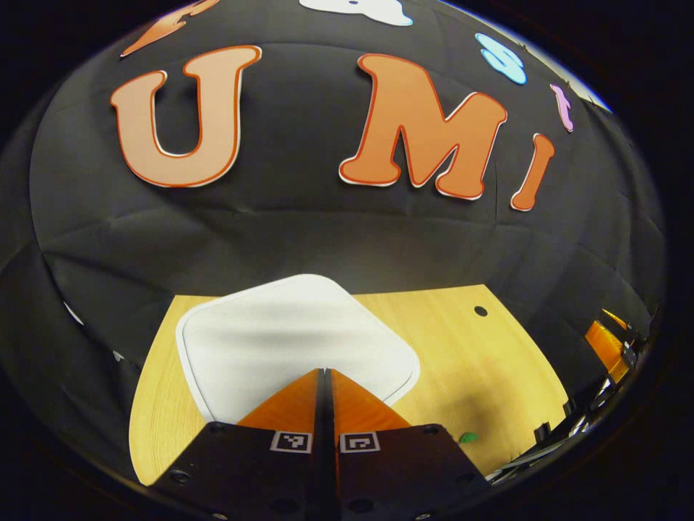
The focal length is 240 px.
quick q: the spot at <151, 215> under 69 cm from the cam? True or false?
true
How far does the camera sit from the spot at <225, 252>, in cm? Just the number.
47.8
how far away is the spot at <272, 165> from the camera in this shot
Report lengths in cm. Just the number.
35.5
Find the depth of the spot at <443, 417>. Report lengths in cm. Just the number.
39.1
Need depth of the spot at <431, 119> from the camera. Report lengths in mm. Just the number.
348
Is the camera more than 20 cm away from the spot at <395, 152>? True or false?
true
